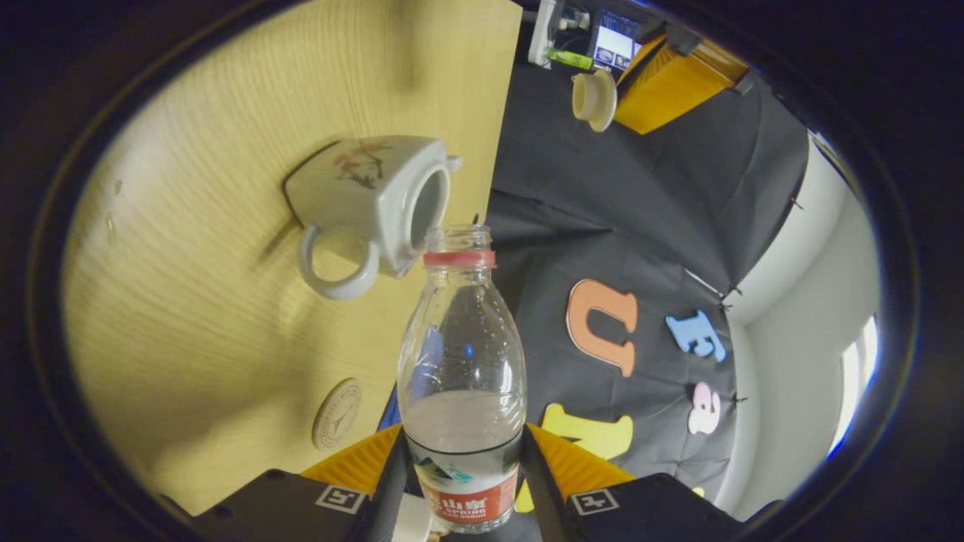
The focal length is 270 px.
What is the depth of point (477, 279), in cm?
11.2
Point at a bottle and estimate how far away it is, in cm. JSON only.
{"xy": [462, 357], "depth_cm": 10.7}
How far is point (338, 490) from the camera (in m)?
0.07
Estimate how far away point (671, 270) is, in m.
1.10
